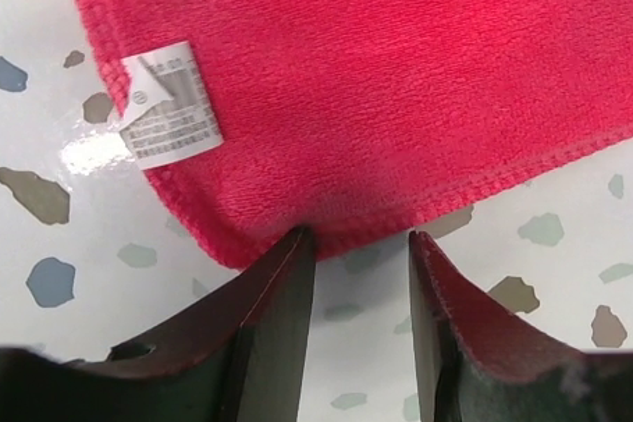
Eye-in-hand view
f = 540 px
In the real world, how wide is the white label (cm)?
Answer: 2.0 cm.
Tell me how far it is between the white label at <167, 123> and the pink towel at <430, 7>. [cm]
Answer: 6.8 cm.
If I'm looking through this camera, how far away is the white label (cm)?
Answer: 12.7 cm.
